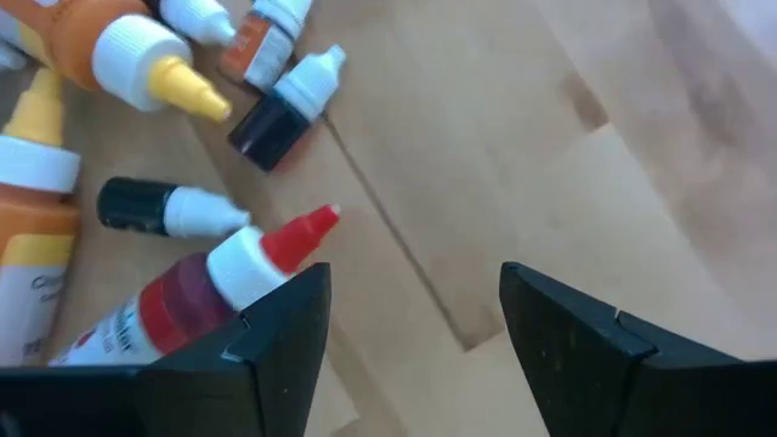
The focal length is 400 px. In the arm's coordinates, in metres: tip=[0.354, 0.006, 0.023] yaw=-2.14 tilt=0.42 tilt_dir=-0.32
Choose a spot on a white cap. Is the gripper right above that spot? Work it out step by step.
White cap: pixel (308, 84)
Where the gripper would land: (426, 273)
Gap right in the image ~ -0.039 m
Gap up in the image ~ 0.064 m
Image right, in the arm's axes = (cos(yaw), sin(yaw)) = (cos(-2.14), sin(-2.14)) = (-0.539, -0.842)
Image up, in the arm's axes = (-sin(yaw), cos(yaw)) = (0.842, -0.539)
Move = gap right * image right + gap up * image up = -0.039 * (-0.539, -0.842) + 0.064 * (0.842, -0.539) = (0.075, -0.002) m
New position = tip + move = (0.354, 0.006) + (0.075, -0.002) = (0.429, 0.004) m
Distance to move = sqrt(0.075**2 + (-0.002)**2) = 0.075 m
Lined up (within 0.02 m)? 0.075 >= 0.02, so no
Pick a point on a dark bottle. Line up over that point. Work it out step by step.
Dark bottle: pixel (287, 111)
Where the gripper would land: (426, 273)
Gap right in the image ~ -0.046 m
Gap up in the image ~ 0.055 m
Image right, in the arm's axes = (cos(yaw), sin(yaw)) = (cos(-2.14), sin(-2.14)) = (-0.539, -0.842)
Image up, in the arm's axes = (-sin(yaw), cos(yaw)) = (0.842, -0.539)
Move = gap right * image right + gap up * image up = -0.046 * (-0.539, -0.842) + 0.055 * (0.842, -0.539) = (0.071, 0.009) m
New position = tip + move = (0.354, 0.006) + (0.071, 0.009) = (0.425, 0.015) m
Distance to move = sqrt(0.071**2 + 0.009**2) = 0.072 m
Lined up before moving (within 0.02 m)? 0.072 >= 0.02, so no
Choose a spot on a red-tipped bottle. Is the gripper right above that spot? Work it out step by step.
Red-tipped bottle: pixel (216, 281)
Where the gripper would land: (426, 273)
Gap right in the image ~ -0.061 m
Gap up in the image ~ 0.000 m
Image right, in the arm's axes = (cos(yaw), sin(yaw)) = (cos(-2.14), sin(-2.14)) = (-0.539, -0.842)
Image up, in the arm's axes = (-sin(yaw), cos(yaw)) = (0.842, -0.539)
Move = gap right * image right + gap up * image up = -0.061 * (-0.539, -0.842) + 0.000 * (0.842, -0.539) = (0.033, 0.051) m
New position = tip + move = (0.354, 0.006) + (0.033, 0.051) = (0.387, 0.057) m
Distance to move = sqrt(0.033**2 + 0.051**2) = 0.061 m
Lined up (within 0.02 m)? 0.061 >= 0.02, so no
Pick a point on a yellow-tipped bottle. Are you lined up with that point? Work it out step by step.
Yellow-tipped bottle: pixel (179, 86)
Where the gripper would land: (426, 273)
Gap right in the image ~ -0.079 m
Gap up in the image ~ 0.062 m
Image right, in the arm's axes = (cos(yaw), sin(yaw)) = (cos(-2.14), sin(-2.14)) = (-0.539, -0.842)
Image up, in the arm's axes = (-sin(yaw), cos(yaw)) = (0.842, -0.539)
Move = gap right * image right + gap up * image up = -0.079 * (-0.539, -0.842) + 0.062 * (0.842, -0.539) = (0.095, 0.033) m
New position = tip + move = (0.354, 0.006) + (0.095, 0.033) = (0.449, 0.039) m
Distance to move = sqrt(0.095**2 + 0.033**2) = 0.101 m
Lined up (within 0.02 m)? 0.101 >= 0.02, so no
